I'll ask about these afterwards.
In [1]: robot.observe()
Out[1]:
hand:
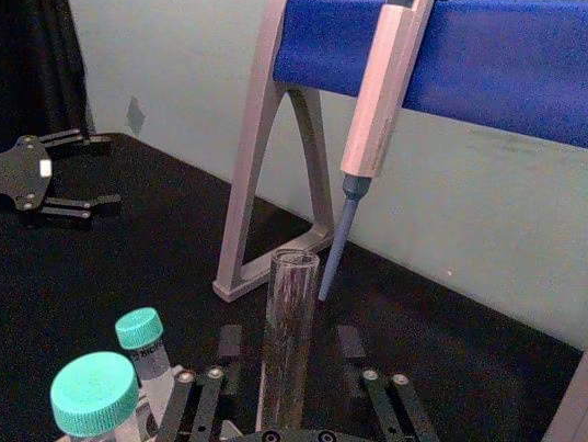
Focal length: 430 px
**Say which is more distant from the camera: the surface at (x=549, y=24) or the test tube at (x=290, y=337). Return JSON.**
{"value": "surface at (x=549, y=24)"}

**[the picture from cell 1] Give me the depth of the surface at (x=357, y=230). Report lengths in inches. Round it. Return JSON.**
{"value_in": 20}

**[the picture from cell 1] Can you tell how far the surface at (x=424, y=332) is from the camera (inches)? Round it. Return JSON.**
{"value_in": 15}

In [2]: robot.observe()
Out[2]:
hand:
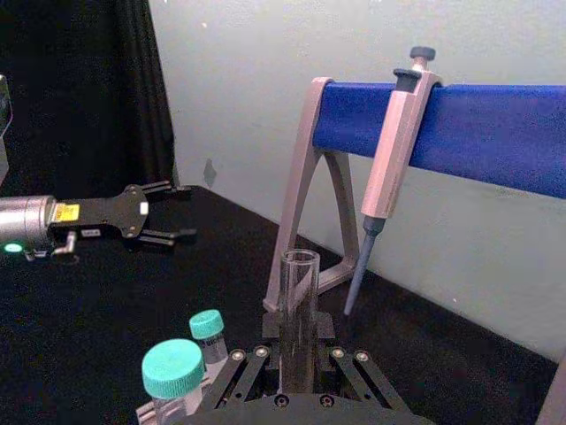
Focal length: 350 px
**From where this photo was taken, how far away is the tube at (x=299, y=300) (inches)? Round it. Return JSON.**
{"value_in": 6}

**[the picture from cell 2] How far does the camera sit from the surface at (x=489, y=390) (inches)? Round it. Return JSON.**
{"value_in": 13}

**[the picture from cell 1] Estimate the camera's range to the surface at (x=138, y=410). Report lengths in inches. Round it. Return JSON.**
{"value_in": 9}

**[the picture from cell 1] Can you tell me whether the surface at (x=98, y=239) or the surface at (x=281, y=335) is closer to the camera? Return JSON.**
{"value": "surface at (x=281, y=335)"}

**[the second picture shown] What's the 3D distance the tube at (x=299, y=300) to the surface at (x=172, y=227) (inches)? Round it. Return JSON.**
{"value_in": 23}

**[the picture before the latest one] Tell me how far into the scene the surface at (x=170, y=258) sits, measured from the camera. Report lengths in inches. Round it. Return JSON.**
{"value_in": 19}

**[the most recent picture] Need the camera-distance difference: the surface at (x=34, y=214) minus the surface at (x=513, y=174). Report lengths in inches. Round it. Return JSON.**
{"value_in": 5}

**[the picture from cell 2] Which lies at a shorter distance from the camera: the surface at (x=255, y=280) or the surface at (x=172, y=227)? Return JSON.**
{"value": "surface at (x=255, y=280)"}

